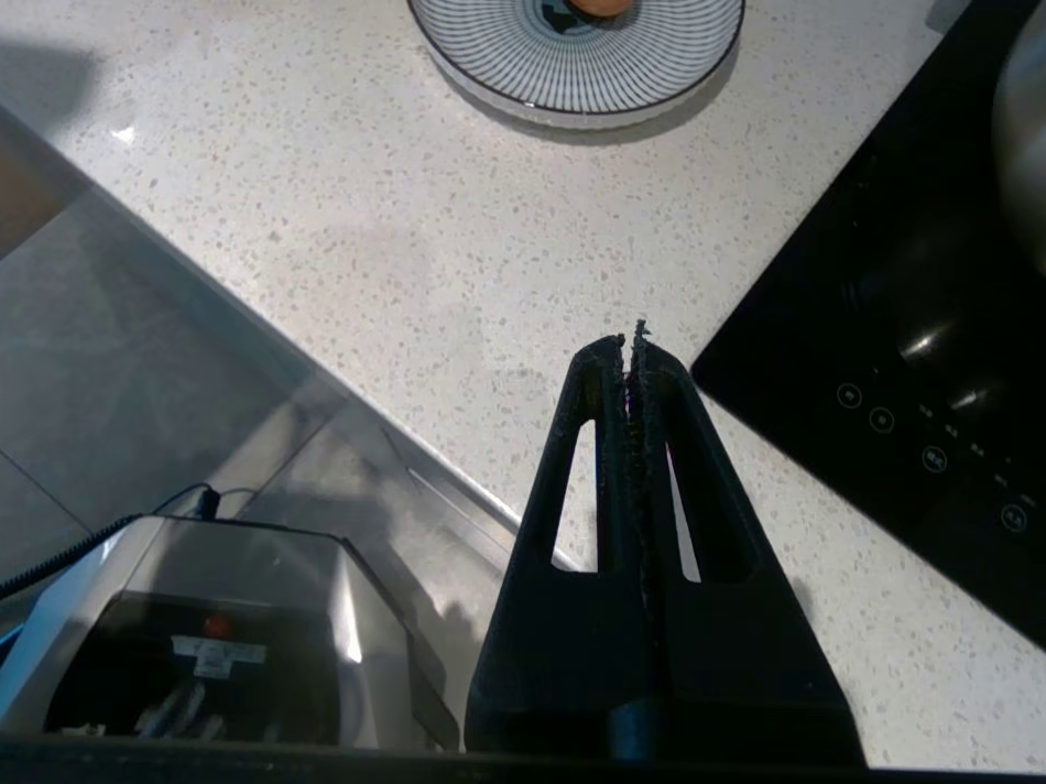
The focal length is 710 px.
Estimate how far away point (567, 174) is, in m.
0.365
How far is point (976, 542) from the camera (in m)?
0.320
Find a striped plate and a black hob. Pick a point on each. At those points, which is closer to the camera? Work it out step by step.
Striped plate: at (569, 69), depth ≈ 37.1 cm
Black hob: at (1034, 449), depth ≈ 33.6 cm
Compare the depths: 33.6 < 37.1
Closer to the camera: black hob
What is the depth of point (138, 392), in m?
1.160
